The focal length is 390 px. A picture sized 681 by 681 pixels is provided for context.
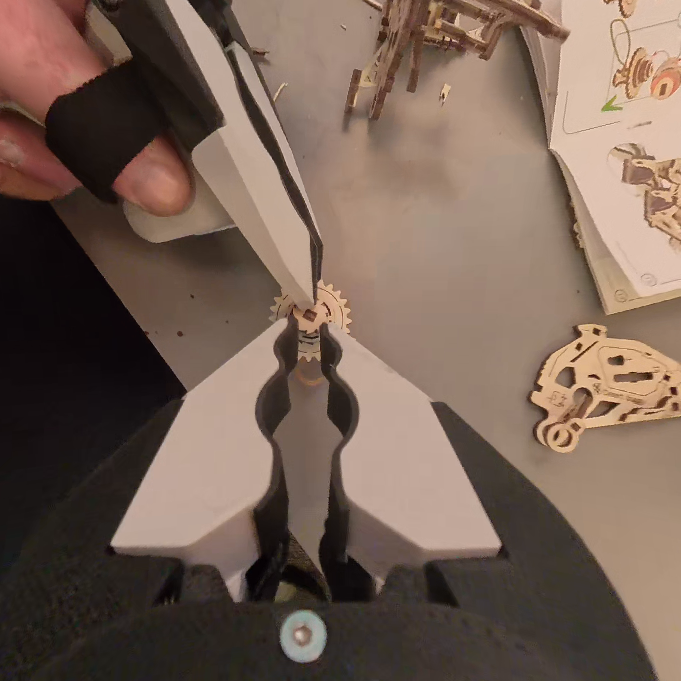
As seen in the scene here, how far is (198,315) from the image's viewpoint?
0.617 feet

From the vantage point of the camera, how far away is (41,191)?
158mm

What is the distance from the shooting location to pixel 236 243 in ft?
0.637

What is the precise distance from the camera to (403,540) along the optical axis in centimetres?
6.4

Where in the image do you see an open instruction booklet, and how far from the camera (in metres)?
[662,107], 0.216 metres

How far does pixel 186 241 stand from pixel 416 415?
0.152 metres

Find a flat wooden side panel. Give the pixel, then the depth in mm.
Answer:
(621,385), 197 mm

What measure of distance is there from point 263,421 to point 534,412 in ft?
0.510

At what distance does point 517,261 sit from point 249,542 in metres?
0.187

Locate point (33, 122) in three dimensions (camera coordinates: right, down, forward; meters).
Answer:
(-0.115, -0.080, 0.142)

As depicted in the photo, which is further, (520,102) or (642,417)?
(520,102)

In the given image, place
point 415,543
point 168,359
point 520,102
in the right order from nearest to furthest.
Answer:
point 415,543 → point 168,359 → point 520,102

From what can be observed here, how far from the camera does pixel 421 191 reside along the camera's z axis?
0.206 metres

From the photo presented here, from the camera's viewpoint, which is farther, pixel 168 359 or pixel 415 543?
pixel 168 359

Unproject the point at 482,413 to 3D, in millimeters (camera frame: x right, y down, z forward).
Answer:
(67, 37, 194)

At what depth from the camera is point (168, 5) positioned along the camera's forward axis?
0.106 metres

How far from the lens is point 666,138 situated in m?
0.211

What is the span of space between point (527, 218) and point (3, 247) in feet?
0.866

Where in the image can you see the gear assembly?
(313, 313)

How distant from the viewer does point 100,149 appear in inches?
4.52

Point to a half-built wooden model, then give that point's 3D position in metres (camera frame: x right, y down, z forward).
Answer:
[438,6], at (0.039, -0.136, 0.176)
